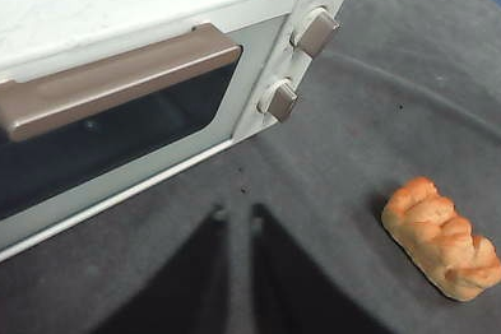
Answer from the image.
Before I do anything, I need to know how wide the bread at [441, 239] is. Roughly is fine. roughly 57mm
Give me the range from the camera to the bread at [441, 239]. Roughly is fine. roughly 477mm
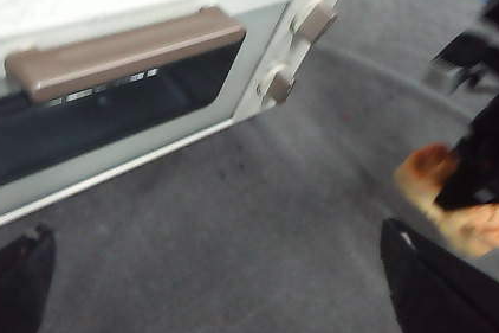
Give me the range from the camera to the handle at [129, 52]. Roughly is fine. roughly 275mm
